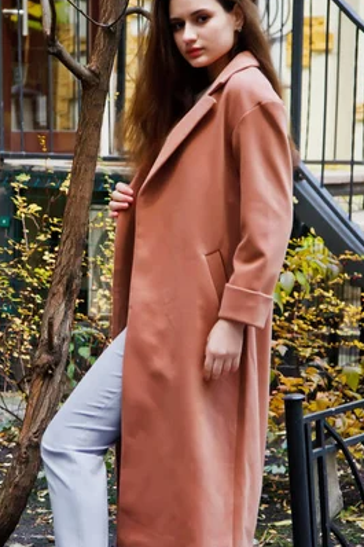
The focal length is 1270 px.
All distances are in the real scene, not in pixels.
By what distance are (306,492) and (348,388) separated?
9.44 ft

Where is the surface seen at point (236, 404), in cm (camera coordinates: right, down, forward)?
(14, 33, 323)

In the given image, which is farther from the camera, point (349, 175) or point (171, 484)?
point (349, 175)

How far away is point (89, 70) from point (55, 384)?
100 centimetres

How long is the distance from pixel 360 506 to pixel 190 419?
2.50 metres

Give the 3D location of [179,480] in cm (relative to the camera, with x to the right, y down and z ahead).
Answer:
(-1, 51, 314)

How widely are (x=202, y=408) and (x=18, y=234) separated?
16.3ft

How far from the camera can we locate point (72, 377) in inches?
254

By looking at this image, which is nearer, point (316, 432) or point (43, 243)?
point (316, 432)

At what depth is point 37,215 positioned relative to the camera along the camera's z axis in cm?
745

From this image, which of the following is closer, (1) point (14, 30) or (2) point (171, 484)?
(2) point (171, 484)

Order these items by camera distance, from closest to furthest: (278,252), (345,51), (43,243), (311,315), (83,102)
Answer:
(278,252), (83,102), (311,315), (43,243), (345,51)

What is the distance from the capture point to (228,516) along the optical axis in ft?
10.5

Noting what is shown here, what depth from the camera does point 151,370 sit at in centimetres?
315

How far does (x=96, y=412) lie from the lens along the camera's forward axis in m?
3.19

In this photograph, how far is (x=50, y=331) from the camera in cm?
404

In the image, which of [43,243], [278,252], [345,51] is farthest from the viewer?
[345,51]

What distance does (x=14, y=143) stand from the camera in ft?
28.4

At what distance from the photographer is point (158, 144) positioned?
338 cm

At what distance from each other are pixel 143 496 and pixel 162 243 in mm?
639

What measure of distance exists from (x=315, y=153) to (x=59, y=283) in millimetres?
6595

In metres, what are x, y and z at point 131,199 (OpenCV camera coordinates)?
(-0.13, -0.19, 3.36)

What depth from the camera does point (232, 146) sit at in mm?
3162
